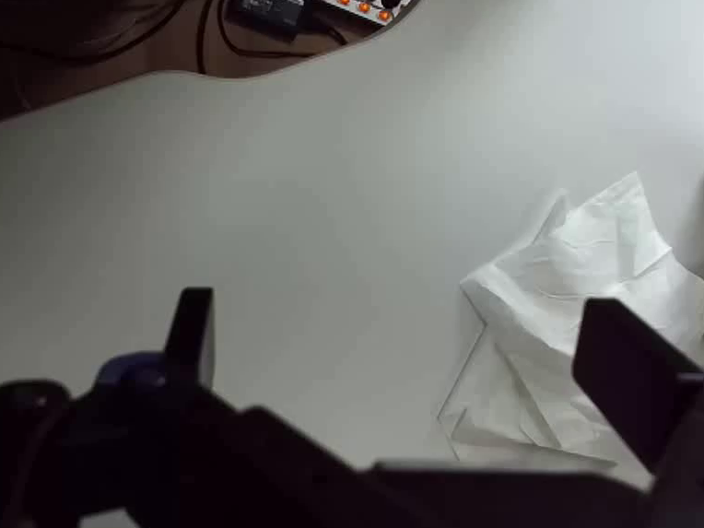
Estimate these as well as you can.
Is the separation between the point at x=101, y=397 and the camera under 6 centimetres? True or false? False
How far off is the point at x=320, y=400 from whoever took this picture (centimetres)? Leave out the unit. 65.7
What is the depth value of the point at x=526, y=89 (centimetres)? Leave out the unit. 63.5
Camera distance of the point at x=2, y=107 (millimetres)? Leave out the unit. 1318
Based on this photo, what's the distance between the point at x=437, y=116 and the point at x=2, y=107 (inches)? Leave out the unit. 42.6
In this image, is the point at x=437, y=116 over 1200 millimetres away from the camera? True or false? False
